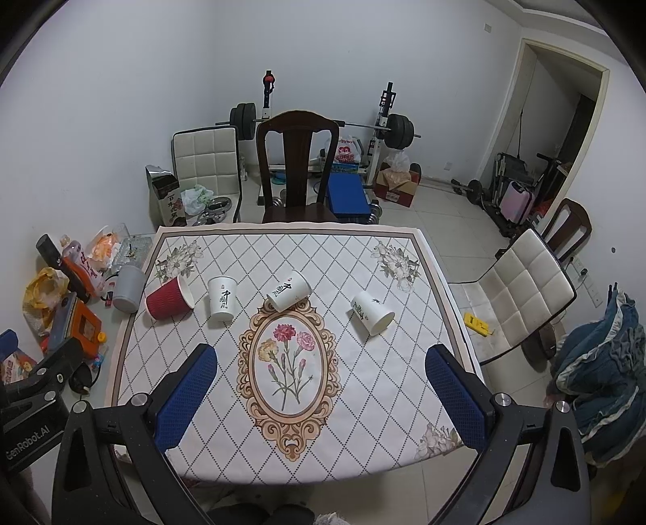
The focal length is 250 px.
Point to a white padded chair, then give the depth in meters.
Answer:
(521,291), 0.847 meters

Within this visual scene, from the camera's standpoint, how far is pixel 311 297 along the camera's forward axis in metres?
0.614

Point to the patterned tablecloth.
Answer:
[363,384]

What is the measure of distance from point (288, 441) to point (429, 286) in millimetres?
547

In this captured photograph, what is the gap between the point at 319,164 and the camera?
7.240 feet

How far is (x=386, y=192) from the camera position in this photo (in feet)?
7.182

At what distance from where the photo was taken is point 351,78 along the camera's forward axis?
165.6 centimetres

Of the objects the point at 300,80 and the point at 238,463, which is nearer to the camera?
the point at 238,463

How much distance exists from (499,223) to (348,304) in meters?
2.635

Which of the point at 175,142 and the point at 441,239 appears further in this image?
the point at 441,239

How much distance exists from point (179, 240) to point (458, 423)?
2.664ft

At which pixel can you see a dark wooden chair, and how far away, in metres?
[297, 162], 1.207 metres

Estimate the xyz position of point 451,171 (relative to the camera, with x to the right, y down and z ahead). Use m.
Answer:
(1.585, -1.252, 2.538)

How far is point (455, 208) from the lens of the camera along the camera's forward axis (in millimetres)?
2384

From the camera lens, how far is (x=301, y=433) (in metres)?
0.408

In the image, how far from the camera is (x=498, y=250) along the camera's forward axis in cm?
198.1

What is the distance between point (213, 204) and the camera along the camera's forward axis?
4.225ft

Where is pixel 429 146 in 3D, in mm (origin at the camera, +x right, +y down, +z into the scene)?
(1179, -1395, 2266)

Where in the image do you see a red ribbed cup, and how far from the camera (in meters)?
[168,298], 0.486 meters

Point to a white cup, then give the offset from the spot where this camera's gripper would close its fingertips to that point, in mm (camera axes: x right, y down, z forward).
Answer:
[221, 298], offset (-221, 16, 387)

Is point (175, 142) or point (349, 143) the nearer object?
point (175, 142)

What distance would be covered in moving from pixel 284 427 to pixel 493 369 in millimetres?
1452
